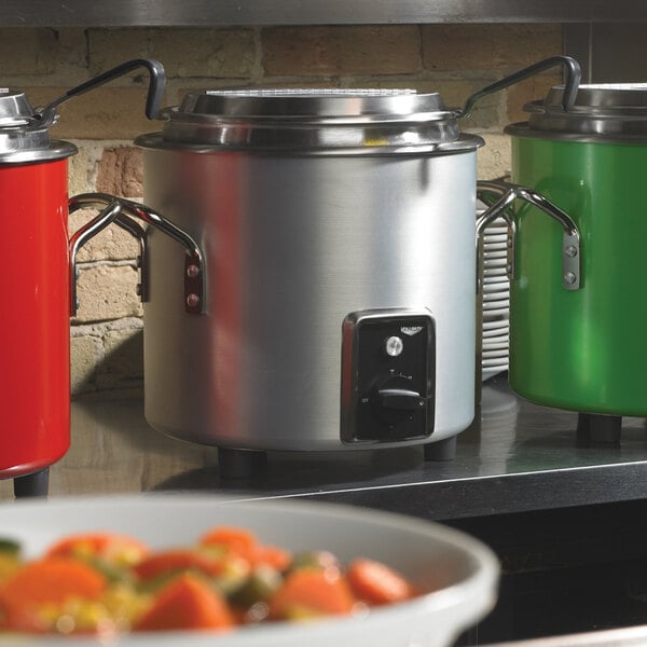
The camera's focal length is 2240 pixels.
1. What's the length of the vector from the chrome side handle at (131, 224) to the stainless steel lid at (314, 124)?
roughly 0.17 metres
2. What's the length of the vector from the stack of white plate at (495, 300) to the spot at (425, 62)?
roughly 0.24 metres
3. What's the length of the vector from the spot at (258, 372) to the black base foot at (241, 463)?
roughly 0.08 metres
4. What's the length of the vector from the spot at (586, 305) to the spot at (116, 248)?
roughly 0.45 metres
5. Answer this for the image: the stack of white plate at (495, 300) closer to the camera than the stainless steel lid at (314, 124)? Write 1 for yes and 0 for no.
0
